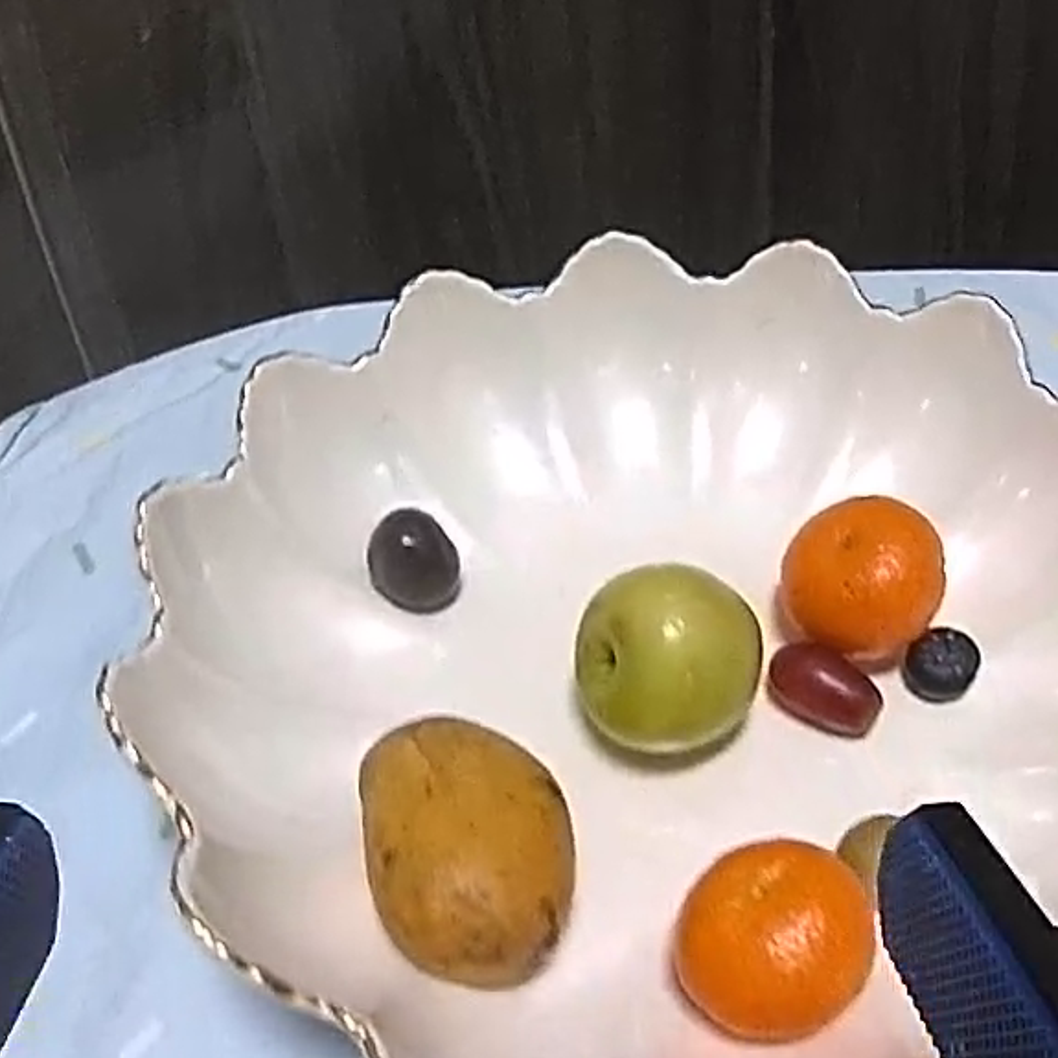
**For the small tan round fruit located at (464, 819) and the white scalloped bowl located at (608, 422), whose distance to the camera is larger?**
The white scalloped bowl

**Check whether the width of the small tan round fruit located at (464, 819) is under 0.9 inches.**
No

